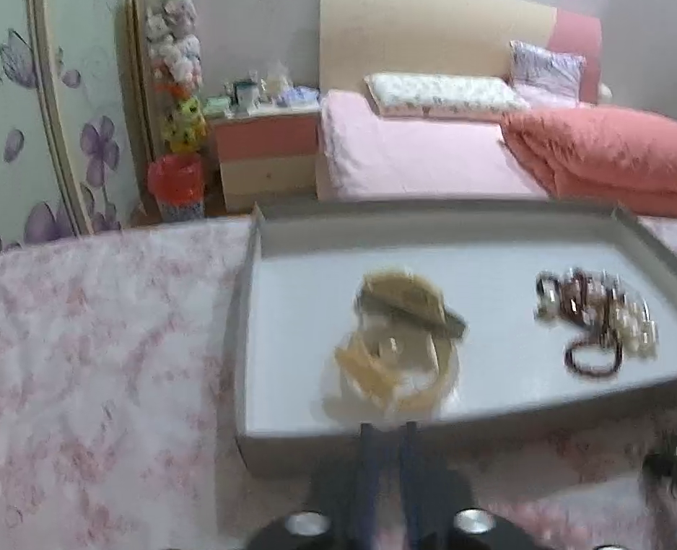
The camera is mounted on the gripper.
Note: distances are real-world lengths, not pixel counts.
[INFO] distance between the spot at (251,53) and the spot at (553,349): 2.05 m
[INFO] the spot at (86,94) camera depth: 1.36 m
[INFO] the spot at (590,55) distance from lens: 1.87 m
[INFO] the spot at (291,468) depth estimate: 0.18 m
